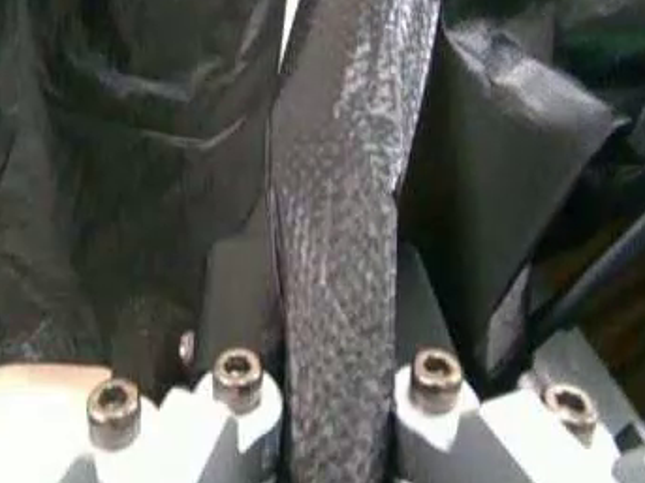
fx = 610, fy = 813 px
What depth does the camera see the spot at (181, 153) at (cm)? 38.9 centimetres
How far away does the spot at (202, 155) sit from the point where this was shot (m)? 0.393 metres
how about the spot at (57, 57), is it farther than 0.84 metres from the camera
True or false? false
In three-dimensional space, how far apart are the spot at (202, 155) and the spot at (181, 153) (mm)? 14 millimetres
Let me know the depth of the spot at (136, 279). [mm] 392 millimetres
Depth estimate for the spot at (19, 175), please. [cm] 35.9 centimetres
